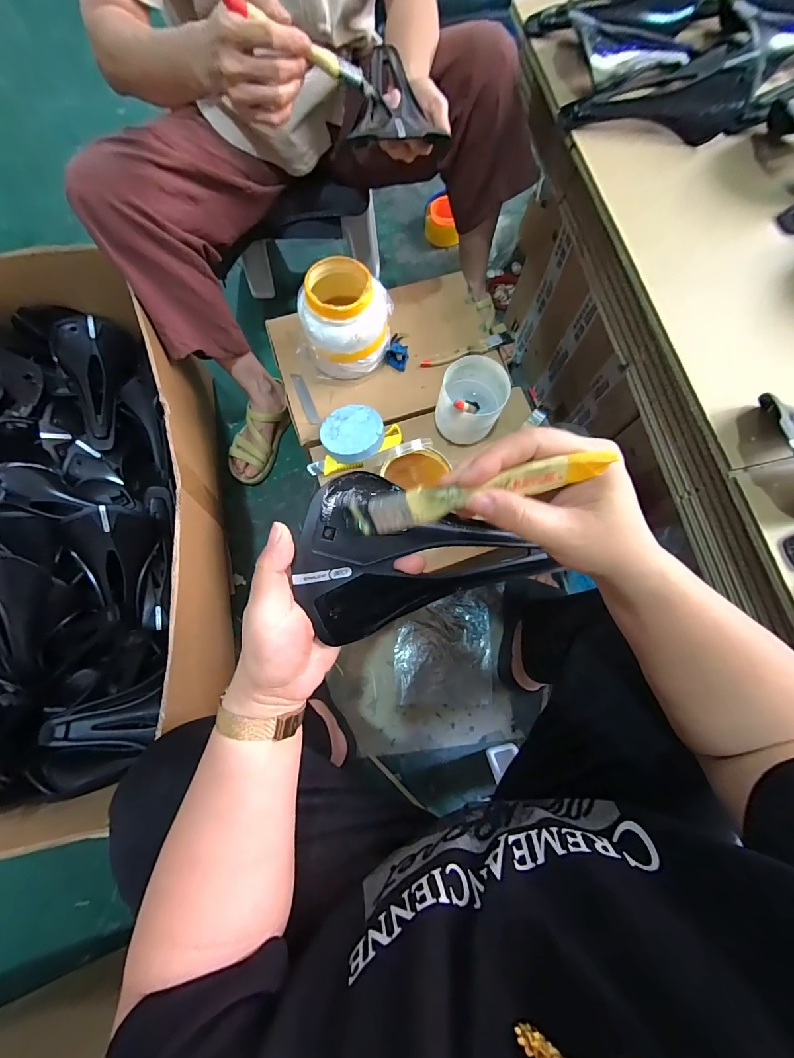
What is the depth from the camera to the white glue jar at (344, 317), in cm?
60.4
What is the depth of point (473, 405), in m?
0.52
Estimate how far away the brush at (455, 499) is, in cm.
23.2
